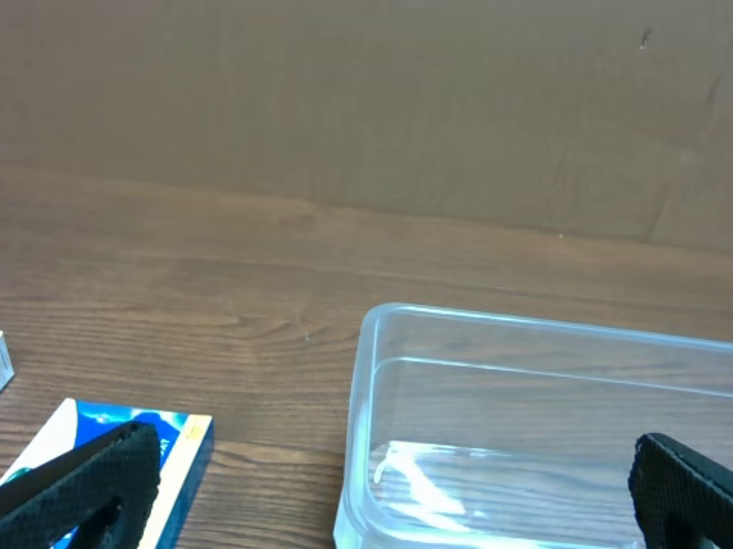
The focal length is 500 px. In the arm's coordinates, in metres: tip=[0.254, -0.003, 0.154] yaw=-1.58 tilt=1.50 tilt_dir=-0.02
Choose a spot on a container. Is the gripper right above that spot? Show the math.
Container: at (506, 403)
Going straight down, the gripper lands: below the image
Offset right in the image ~ 0.090 m
Offset up in the image ~ 0.153 m
Image right, in the arm's axes = (cos(yaw), sin(yaw)) = (cos(-1.58), sin(-1.58)) = (-0.009, -1.000)
Image up, in the arm's axes = (-sin(yaw), cos(yaw)) = (1.000, -0.009)
Move = offset right * image right + offset up * image up = 0.090 * (-0.009, -1.000) + 0.153 * (1.000, -0.009) = (0.152, -0.091) m
Goal = tip + move = (0.254, -0.003) + (0.152, -0.091) = (0.406, -0.094) m
Length of the move = sqrt(0.152**2 + (-0.091)**2) = 0.177 m
Lined up (within 0.02 m)? 0.177 >= 0.02, so no
